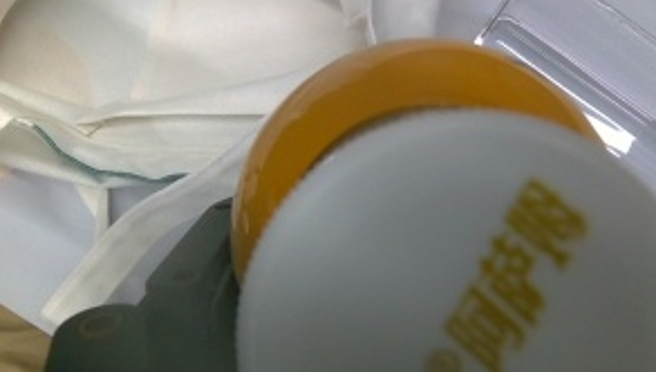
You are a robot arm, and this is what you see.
The image puts the orange bottle at pixel <430, 263> at a depth of 6.0 cm.
Taking depth into account, the surface at <352, 330> and the surface at <160, 144> are 23.0 cm apart.
The estimated depth of the surface at <352, 330> from the camera is 6.0 cm.
The depth offset of the surface at <218, 45> relative to the surface at <160, 144> is 4.3 cm.
